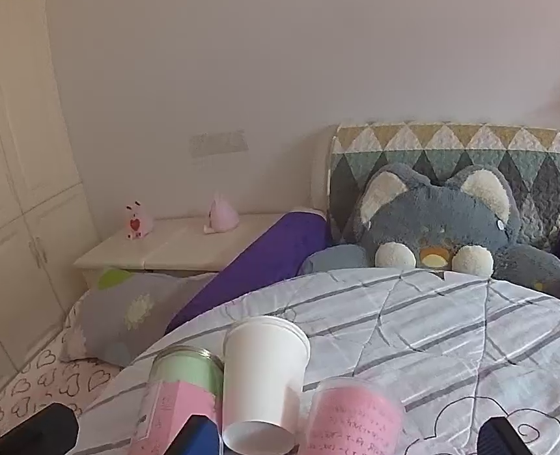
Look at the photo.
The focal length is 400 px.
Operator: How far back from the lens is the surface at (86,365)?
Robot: 1162 mm.
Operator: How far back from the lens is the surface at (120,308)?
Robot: 1170 mm.
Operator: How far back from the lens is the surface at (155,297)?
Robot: 1137 mm.
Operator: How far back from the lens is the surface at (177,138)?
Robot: 1571 mm.
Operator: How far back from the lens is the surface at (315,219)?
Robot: 1101 mm.
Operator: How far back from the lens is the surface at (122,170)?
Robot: 1783 mm.
